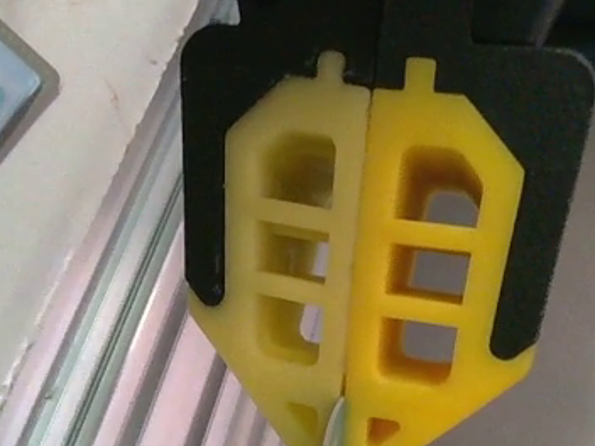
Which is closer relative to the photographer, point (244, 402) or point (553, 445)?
point (244, 402)

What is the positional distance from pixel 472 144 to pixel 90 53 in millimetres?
230

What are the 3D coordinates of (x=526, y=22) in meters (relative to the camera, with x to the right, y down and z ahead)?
(0.026, -0.023, 0.077)

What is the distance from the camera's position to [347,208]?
87 millimetres

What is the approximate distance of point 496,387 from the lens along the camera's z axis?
0.088 meters

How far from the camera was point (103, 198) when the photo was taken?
0.879 feet

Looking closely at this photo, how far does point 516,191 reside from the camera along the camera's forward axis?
0.264 feet

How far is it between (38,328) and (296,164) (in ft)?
0.585

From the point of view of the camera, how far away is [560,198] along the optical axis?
7.9 centimetres

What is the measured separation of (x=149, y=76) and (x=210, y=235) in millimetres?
216

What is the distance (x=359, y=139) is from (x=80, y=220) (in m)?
0.197

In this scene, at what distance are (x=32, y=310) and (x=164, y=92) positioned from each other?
4.45 inches

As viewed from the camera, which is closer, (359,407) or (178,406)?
(359,407)

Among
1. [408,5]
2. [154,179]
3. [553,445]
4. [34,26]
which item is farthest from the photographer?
[553,445]

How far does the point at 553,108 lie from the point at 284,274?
4.2 centimetres

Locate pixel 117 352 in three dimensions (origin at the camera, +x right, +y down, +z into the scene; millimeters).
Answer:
(-70, 51, 258)

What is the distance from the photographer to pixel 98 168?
0.882 ft

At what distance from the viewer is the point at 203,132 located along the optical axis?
91mm

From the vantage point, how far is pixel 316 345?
0.333ft

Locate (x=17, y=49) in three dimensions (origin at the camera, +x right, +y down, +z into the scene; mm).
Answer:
(-103, -64, 253)

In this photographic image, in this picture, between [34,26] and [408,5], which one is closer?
[408,5]

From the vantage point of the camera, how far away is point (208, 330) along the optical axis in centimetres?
9.9

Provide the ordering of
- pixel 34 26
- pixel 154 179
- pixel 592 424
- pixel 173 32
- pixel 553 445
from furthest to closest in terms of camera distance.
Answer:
pixel 592 424, pixel 553 445, pixel 173 32, pixel 154 179, pixel 34 26
